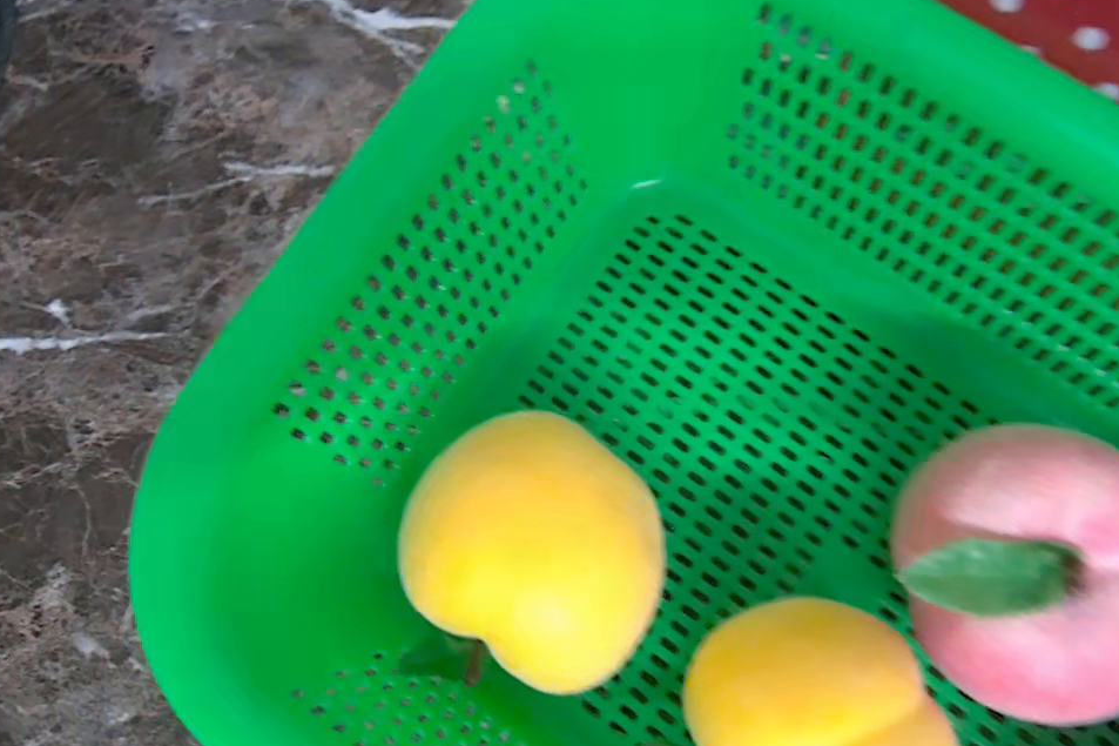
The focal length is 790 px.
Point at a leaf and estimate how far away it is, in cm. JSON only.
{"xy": [975, 577], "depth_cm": 21.4}
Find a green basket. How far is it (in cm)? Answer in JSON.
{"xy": [725, 209], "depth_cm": 31.0}
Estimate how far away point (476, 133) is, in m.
0.23
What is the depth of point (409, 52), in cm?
33.9
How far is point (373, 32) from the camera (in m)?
0.34
